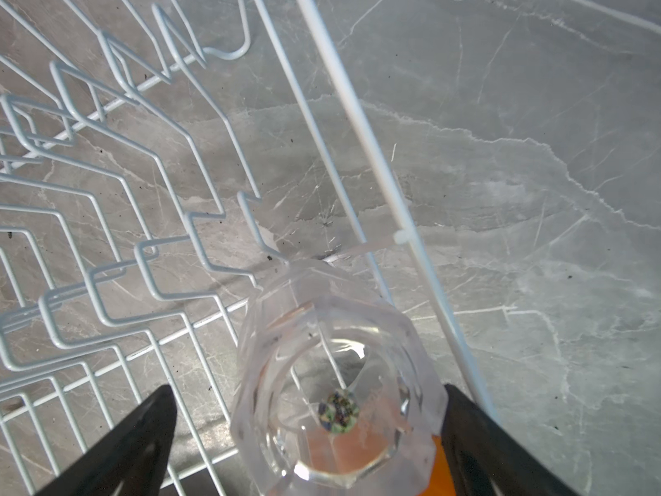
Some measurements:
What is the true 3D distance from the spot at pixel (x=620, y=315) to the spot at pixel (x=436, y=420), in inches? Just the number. 7.5
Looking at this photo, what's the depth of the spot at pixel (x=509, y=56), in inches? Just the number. 7.7
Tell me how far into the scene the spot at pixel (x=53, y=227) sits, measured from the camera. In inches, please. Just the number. 7.6
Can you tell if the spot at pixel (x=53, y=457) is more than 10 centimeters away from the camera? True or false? True.
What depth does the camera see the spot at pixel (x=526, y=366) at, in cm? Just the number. 20.4
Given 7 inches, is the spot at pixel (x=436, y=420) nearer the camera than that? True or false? True.
